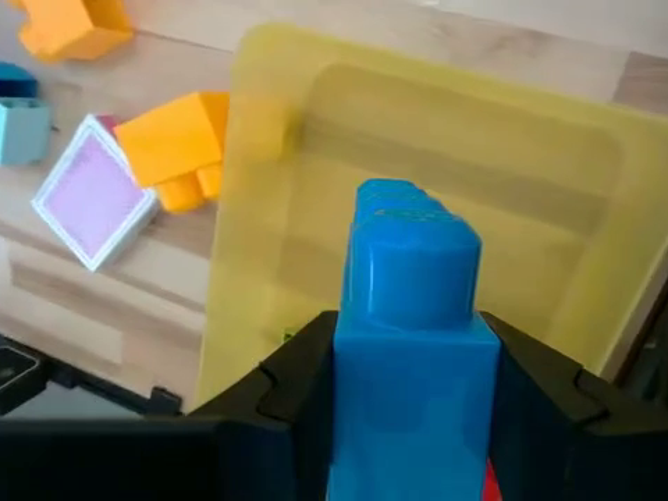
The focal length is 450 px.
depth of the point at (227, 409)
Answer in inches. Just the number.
2.4
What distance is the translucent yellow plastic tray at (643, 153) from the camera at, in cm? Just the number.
20.7
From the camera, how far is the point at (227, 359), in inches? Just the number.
11.5
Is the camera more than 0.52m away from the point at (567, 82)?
No
